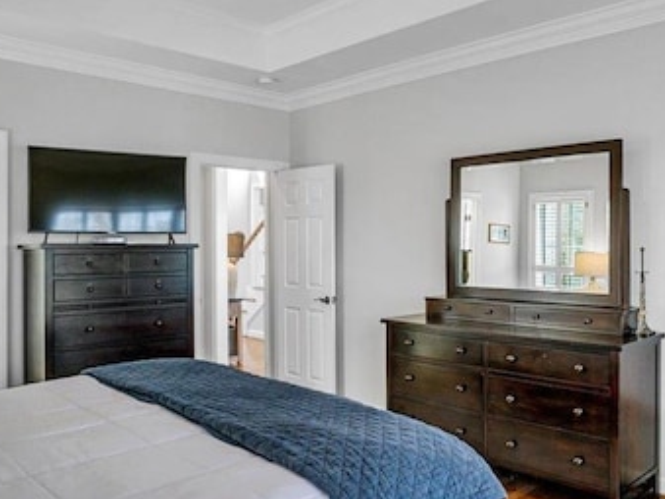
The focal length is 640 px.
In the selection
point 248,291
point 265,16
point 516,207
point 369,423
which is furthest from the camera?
point 248,291

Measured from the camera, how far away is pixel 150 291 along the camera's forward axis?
15.4ft

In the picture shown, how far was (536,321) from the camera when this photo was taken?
3509 millimetres

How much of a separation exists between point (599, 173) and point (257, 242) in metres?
5.82

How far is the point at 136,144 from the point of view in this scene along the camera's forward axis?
16.6 ft

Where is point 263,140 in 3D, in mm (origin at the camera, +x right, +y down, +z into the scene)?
(-560, -942, 5671)

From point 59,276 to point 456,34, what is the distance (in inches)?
114

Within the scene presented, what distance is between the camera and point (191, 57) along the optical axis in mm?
4608

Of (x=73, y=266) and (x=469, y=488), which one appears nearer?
(x=469, y=488)

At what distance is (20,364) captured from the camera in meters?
4.61

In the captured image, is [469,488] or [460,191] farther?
[460,191]

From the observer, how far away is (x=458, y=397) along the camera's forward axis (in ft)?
11.8

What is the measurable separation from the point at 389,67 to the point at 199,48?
131 cm

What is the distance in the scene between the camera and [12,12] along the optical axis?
393 centimetres

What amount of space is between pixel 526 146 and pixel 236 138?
2611mm

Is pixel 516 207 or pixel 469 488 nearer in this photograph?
pixel 469 488

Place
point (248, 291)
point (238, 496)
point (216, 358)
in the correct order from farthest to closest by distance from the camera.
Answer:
point (248, 291) → point (216, 358) → point (238, 496)

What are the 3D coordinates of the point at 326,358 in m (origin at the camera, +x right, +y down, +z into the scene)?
(-0.02, 0.86, 5.21)

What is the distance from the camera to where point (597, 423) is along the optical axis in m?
2.93

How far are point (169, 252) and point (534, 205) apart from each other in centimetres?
258

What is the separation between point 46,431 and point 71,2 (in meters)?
2.77

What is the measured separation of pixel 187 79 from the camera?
5.18 meters

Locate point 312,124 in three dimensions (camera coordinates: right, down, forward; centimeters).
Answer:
(-14, -106, 553)
